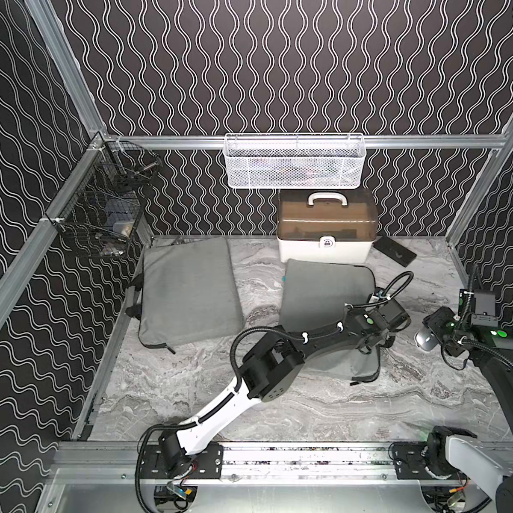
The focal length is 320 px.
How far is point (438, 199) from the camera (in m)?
1.133
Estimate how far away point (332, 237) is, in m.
1.018
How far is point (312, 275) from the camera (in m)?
1.060
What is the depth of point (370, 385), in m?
0.881
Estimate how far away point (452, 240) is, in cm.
124.8
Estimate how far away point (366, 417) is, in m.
0.827
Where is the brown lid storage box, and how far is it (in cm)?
(322, 225), 98.2 cm
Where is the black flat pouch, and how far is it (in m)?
(396, 252), 1.155 m
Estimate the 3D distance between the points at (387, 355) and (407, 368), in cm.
6.4
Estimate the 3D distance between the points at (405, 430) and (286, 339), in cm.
45.4
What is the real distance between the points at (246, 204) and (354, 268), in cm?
44.6
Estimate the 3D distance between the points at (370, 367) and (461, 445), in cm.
29.3
